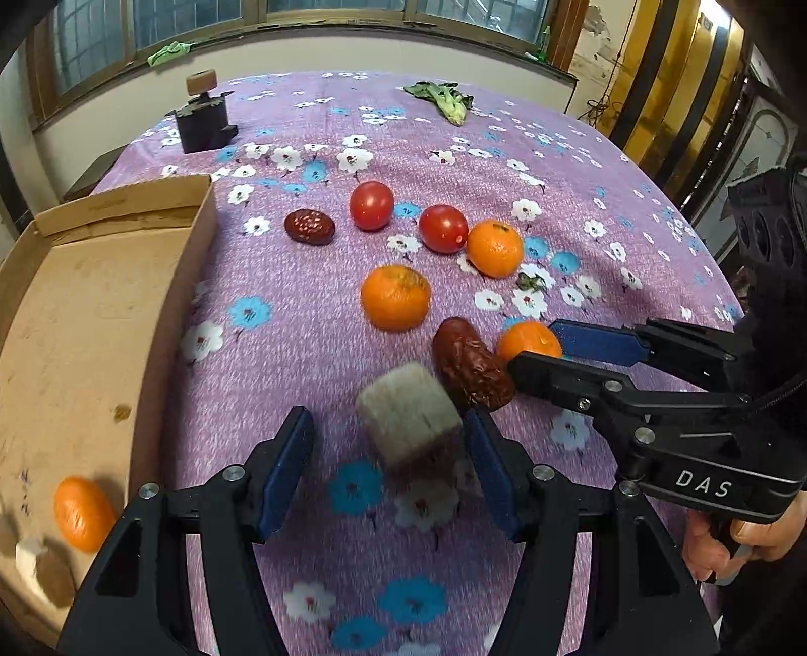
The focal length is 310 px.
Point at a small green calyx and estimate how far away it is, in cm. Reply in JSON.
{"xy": [529, 282], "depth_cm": 18.2}
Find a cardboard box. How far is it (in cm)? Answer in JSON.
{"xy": [192, 282], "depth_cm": 14.3}
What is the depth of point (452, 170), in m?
0.211
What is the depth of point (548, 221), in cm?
19.4
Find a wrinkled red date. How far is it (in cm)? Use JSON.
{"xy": [471, 366], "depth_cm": 12.4}
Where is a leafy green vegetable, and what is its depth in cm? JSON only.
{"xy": [444, 98], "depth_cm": 35.7}
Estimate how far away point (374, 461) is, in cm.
11.9
